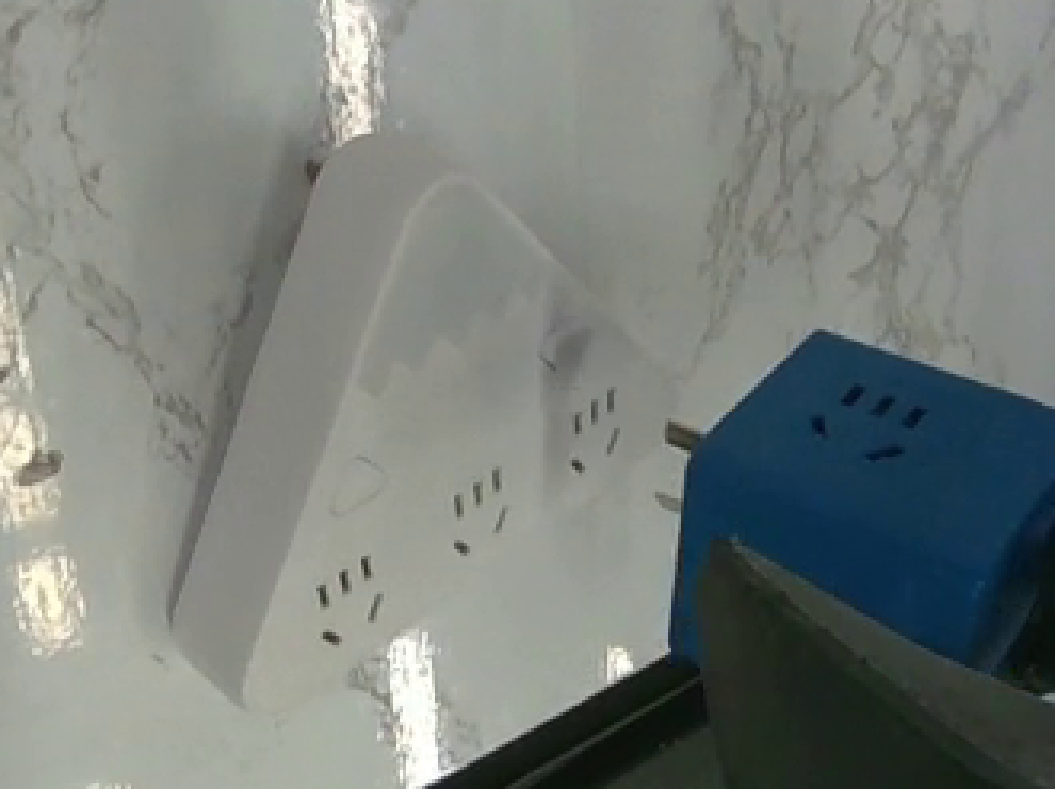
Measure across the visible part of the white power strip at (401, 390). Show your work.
Real size ≈ 12.1 cm
Opposite edges: (177, 600), (548, 253)
Apparent size = √((548 - 177)² + (600 - 253)²) = 508 px
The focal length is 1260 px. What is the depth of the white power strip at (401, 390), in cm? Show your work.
Distance = focal length · real size / apparent size = 1260 · 12.1 / 508 = 30.0 cm
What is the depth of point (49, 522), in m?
0.283
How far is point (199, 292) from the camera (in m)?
0.290
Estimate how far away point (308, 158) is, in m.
0.298
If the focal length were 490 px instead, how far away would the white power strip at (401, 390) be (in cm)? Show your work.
Distance = focal length · real size / apparent size = 490 · 12.1 / 508 = 11.7 cm
